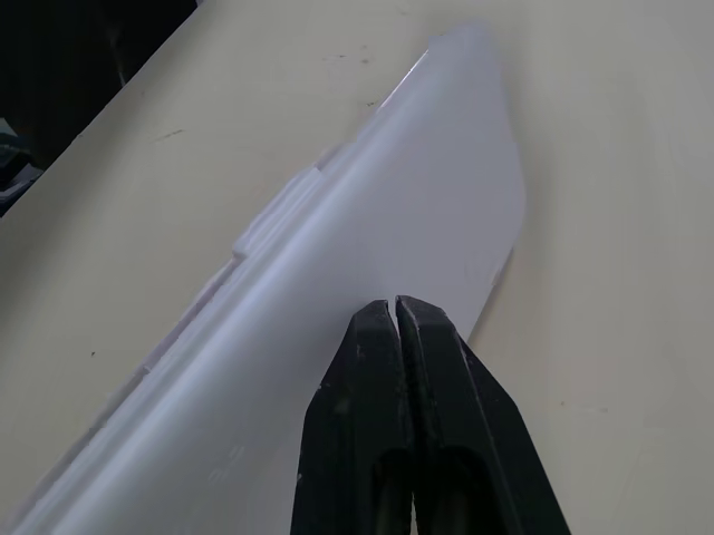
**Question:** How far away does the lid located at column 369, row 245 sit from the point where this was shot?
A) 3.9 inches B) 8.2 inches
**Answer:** A) 3.9 inches

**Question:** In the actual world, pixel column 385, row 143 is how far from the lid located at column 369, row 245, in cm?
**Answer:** 2.6 centimeters

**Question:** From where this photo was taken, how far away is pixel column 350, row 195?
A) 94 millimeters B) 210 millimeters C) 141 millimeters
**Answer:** A) 94 millimeters

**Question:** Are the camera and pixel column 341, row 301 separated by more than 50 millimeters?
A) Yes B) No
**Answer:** A) Yes

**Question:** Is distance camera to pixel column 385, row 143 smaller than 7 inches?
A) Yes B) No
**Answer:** A) Yes

